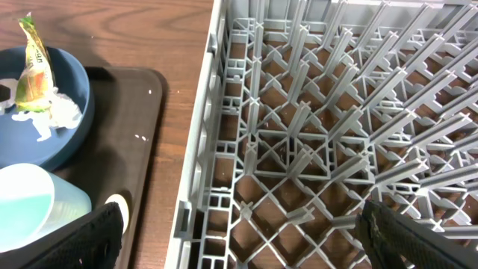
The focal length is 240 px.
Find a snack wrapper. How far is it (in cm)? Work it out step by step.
Position in the image: (35, 86)
Opposite edges: (33, 110), (38, 33)
Apparent size = √((38 - 33)² + (110 - 33)²) = 77 px
Actual size ≈ 9.8 cm
Depth = focal length × actual size / apparent size = 240 × 9.8 / 77 = 30.5 cm
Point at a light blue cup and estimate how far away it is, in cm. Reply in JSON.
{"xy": [39, 209], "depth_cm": 26.9}
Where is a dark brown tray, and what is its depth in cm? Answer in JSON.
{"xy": [105, 169], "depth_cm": 31.6}
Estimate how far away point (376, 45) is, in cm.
37.9
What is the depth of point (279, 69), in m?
0.369
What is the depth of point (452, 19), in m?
0.347
